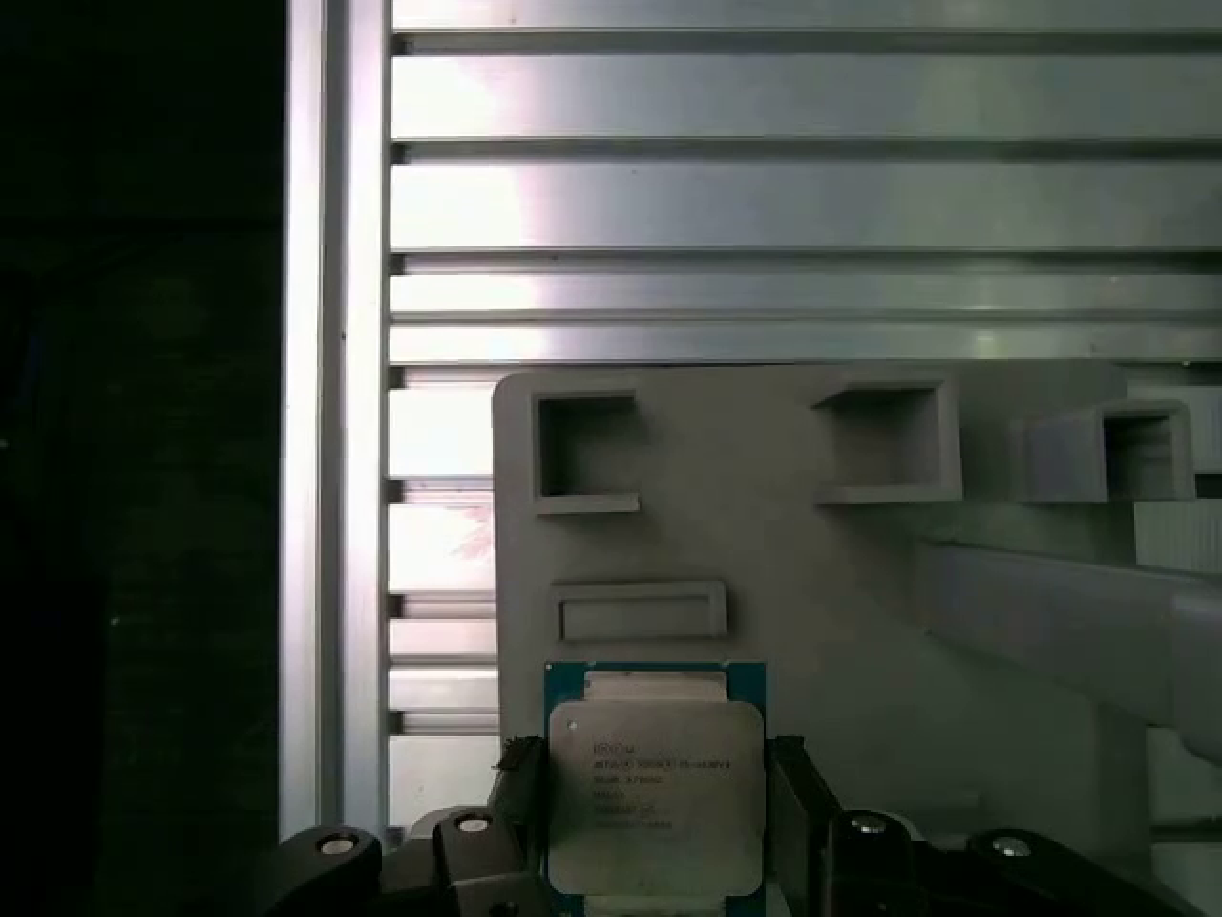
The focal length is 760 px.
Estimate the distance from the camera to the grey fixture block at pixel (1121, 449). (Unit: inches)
about 9.3in

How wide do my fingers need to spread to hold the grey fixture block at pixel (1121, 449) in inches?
about 1.1in

